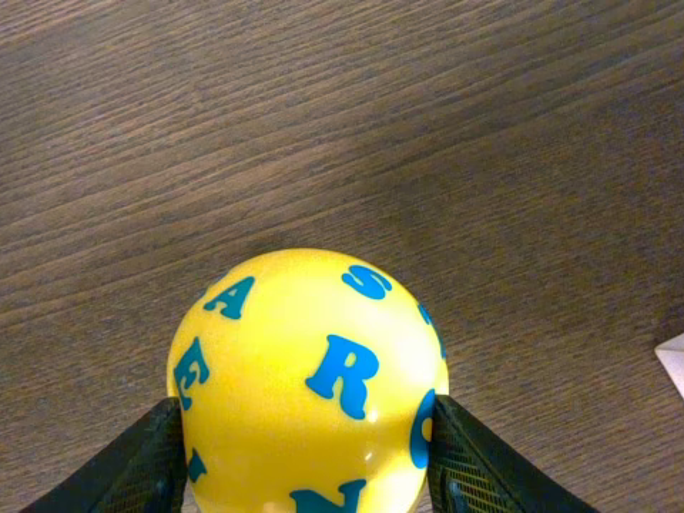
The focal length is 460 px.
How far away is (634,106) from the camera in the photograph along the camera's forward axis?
15.1 cm

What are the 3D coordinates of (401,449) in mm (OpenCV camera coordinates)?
(11, 36, 86)

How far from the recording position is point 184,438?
0.09 meters

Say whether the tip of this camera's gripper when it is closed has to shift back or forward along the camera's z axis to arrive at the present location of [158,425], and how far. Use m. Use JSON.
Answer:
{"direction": "back", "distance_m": 0.018}

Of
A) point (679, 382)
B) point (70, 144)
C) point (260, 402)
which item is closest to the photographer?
point (260, 402)

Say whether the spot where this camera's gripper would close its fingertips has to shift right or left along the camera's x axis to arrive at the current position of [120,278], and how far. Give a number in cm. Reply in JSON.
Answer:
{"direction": "left", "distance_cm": 6.7}

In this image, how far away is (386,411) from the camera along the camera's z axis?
0.280ft

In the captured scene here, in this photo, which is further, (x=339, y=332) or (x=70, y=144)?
(x=70, y=144)

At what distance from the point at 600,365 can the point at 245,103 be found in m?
0.14

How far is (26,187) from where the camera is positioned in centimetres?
15.7

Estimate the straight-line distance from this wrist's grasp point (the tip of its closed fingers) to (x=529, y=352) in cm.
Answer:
7.7

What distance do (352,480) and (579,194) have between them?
113 millimetres

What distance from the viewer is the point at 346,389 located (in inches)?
3.30

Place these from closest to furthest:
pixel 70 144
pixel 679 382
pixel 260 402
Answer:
pixel 260 402 → pixel 679 382 → pixel 70 144

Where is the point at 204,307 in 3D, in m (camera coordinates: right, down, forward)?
(-0.030, 0.011, 0.099)

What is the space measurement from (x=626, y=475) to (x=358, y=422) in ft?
0.32

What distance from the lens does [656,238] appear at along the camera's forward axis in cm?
14.3

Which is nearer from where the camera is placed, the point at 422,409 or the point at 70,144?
the point at 422,409

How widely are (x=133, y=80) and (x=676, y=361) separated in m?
0.19

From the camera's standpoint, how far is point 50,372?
145 mm

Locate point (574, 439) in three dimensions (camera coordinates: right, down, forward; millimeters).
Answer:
(66, 52, 135)

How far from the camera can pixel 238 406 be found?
0.08 m

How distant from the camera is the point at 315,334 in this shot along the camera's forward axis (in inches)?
3.42

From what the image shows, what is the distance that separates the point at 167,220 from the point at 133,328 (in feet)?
0.12

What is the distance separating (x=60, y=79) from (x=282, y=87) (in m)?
0.08

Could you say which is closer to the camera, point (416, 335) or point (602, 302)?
point (416, 335)

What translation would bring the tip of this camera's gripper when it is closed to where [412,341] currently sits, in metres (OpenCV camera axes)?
(0.022, -0.017, 0.000)
